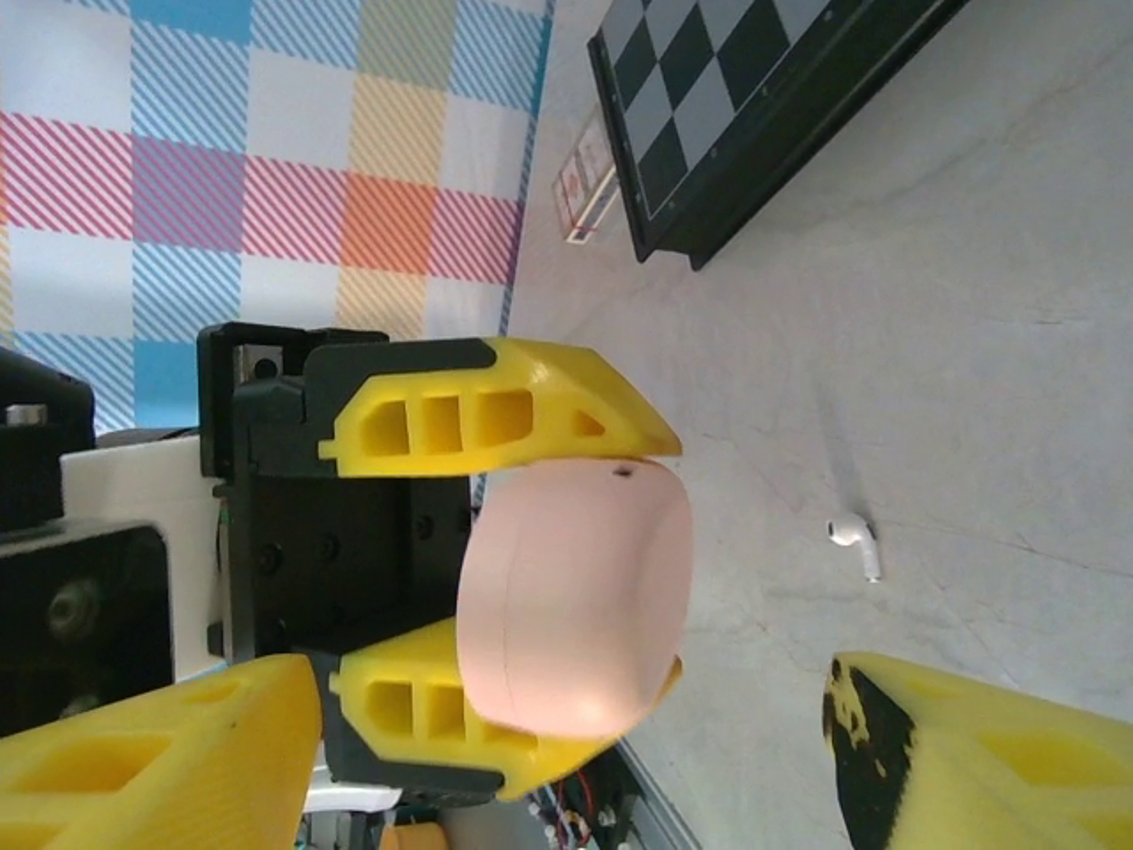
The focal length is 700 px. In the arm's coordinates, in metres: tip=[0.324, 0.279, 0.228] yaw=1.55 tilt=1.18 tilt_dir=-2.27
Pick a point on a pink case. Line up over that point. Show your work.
Pink case: at (576, 579)
Spot straight below the gripper: (604, 685)
Offset right in the image ≈ -0.003 m
Offset up in the image ≈ 0.014 m
Image right, in the arm's axes = (cos(yaw), sin(yaw)) = (cos(1.55), sin(1.55)) = (0.021, 1.000)
Image up, in the arm's axes = (-sin(yaw), cos(yaw)) = (-1.000, 0.021)
Move = offset right * image right + offset up * image up = -0.003 * (0.021, 1.000) + 0.014 * (-1.000, 0.021) = (-0.014, -0.003) m
Target = tip + move = (0.324, 0.279) + (-0.014, -0.003) = (0.310, 0.276) m
Length of the move = sqrt((-0.014)^2 + (-0.003)^2) = 0.014 m
Lined up before the move (within 0.02 m)? 0.014 < 0.02, so yes
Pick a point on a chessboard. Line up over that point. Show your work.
Chessboard: at (721, 92)
Spot straight below the gripper: (604, 685)
Offset right in the image ≈ -0.155 m (measured parallel to the ground, though from here the point appears right of the landing spot)
Offset up in the image ≈ 0.237 m
Image right, in the arm's axes = (cos(yaw), sin(yaw)) = (cos(1.55), sin(1.55)) = (0.021, 1.000)
Image up, in the arm's axes = (-sin(yaw), cos(yaw)) = (-1.000, 0.021)
Move = offset right * image right + offset up * image up = -0.155 * (0.021, 1.000) + 0.237 * (-1.000, 0.021) = (-0.240, -0.150) m
Target = tip + move = (0.324, 0.279) + (-0.240, -0.150) = (0.084, 0.129) m
Length of the move = sqrt((-0.240)^2 + (-0.150)^2) = 0.283 m
Lined up before the move (within 0.02 m)? 0.283 >= 0.02, so no
